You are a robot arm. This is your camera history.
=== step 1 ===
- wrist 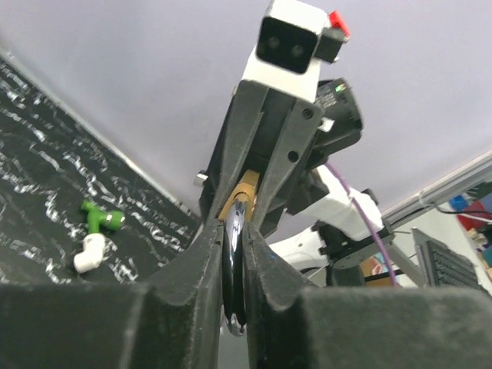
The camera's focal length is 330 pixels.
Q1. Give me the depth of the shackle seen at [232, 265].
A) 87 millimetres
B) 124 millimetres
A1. B

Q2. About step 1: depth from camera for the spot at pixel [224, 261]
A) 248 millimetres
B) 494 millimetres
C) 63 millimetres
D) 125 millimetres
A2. D

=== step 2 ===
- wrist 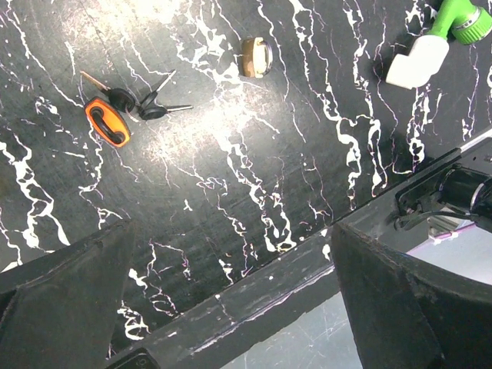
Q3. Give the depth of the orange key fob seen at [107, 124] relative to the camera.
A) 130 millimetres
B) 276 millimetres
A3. B

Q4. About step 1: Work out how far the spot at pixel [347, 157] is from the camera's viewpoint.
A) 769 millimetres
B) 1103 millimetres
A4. A

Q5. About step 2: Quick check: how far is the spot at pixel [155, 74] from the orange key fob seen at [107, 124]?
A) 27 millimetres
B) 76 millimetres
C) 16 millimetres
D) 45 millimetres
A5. B

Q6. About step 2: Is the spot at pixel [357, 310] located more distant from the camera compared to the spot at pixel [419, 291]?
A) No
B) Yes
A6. B

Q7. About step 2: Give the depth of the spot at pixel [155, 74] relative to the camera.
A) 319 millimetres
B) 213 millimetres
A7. A

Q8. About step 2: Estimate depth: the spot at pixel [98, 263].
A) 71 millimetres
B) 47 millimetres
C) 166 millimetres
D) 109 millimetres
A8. D

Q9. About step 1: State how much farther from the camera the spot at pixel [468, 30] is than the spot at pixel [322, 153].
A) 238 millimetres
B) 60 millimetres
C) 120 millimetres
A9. A

